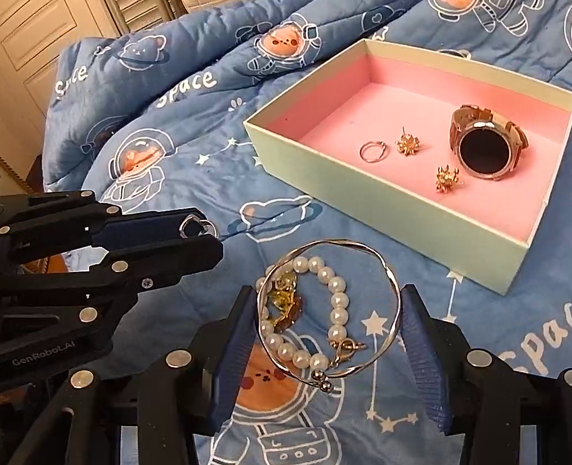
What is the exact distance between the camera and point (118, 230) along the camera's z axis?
155 millimetres

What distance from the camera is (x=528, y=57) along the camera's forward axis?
0.229 m

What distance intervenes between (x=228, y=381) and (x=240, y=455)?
9.4 cm

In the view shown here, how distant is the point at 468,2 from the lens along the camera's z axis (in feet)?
0.753

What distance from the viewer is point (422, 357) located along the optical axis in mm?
86

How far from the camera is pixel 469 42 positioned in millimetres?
260

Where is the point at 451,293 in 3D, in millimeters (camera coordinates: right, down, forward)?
(87, 34, 165)

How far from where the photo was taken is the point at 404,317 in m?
0.110

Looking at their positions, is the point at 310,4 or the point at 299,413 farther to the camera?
the point at 310,4

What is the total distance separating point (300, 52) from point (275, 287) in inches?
10.10

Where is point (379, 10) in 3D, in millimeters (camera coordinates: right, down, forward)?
(91, -229, 290)

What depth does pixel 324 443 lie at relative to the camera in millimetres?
139

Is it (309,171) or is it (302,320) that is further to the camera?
(309,171)

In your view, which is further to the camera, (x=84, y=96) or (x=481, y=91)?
(x=84, y=96)

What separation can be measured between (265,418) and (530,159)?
24.0cm

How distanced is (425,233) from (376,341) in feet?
0.202

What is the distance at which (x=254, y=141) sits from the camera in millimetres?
242
